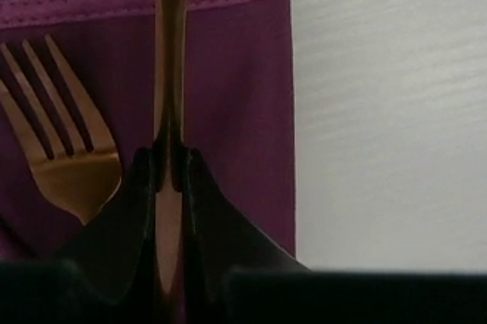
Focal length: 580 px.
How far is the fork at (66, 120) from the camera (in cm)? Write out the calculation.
Real span ≈ 2.4 cm
Opposite edges: (20, 142), (97, 107)
Span in the image = √((97 - 20)² + (142 - 107)²) = 85 px
Distance from the camera = focal length · real span / span in the image = 580 · 2.4 / 85 = 16.4 cm
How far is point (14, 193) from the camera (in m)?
0.17
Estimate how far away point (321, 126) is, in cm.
17.5
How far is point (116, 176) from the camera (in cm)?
16.6
